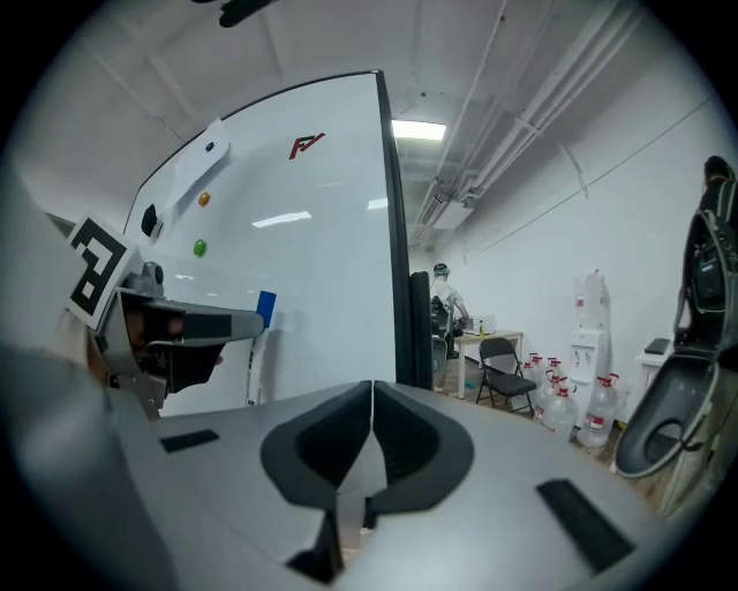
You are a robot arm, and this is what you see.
the spot at (476, 201) depth ... 300.8 centimeters
the spot at (474, 408) / the spot at (414, 281) distance ... 14.1 centimeters
direct distance the spot at (413, 209)–the spot at (488, 344) ... 332.5 centimeters
Euclidean distance the spot at (303, 163) to the spot at (224, 269) ... 21.3 centimeters
greater camera distance (the spot at (303, 163), the spot at (413, 209)) ... The spot at (413, 209)
